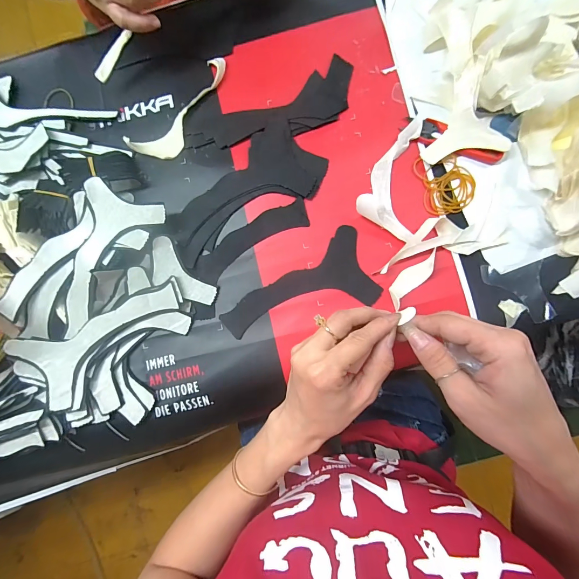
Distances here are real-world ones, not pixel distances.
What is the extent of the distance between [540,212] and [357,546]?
38.6 centimetres

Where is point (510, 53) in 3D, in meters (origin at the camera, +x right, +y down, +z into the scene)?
(0.225, -0.241, 0.311)

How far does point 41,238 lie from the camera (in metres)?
0.339

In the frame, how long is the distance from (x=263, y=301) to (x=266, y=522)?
21.2cm

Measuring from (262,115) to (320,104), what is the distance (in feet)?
0.237

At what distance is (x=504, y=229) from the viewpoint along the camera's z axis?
35.1cm

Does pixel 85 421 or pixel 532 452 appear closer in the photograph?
pixel 532 452

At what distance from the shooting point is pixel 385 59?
0.376 m

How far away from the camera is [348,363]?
221mm

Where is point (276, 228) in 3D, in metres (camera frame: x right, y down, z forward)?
(-0.016, -0.075, 0.373)

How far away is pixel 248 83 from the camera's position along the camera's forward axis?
384mm

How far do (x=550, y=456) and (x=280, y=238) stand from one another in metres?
0.301

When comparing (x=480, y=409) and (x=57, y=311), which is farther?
(x=57, y=311)

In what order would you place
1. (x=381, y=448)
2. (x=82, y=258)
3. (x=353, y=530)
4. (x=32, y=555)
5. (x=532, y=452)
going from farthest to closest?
(x=32, y=555) > (x=381, y=448) > (x=82, y=258) > (x=353, y=530) > (x=532, y=452)

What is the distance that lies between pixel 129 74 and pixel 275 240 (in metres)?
0.288

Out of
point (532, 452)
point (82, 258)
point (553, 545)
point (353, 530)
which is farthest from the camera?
point (82, 258)

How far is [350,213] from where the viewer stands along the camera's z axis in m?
0.365

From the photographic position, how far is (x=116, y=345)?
1.195ft

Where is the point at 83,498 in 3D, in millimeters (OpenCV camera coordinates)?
(-715, 728, 1059)

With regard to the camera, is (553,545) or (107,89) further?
(107,89)

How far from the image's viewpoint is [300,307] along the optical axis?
0.364 metres

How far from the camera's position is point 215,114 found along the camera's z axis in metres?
0.384

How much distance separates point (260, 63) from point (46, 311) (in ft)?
1.303
